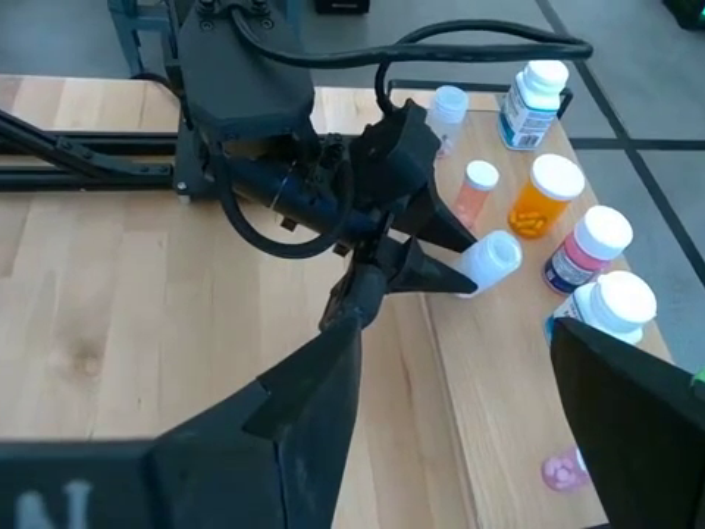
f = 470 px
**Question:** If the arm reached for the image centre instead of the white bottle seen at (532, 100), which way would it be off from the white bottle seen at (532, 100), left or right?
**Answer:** Left

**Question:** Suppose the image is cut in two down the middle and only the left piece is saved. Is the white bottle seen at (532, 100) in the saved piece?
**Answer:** No

